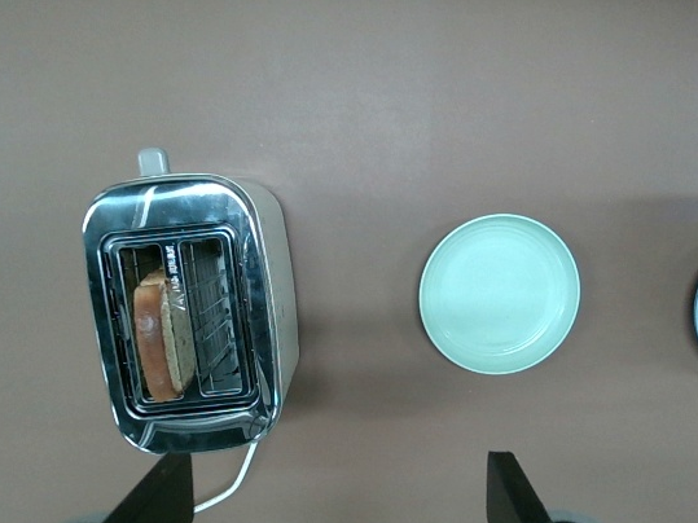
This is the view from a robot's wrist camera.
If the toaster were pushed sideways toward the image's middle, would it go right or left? right
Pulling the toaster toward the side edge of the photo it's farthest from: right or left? right
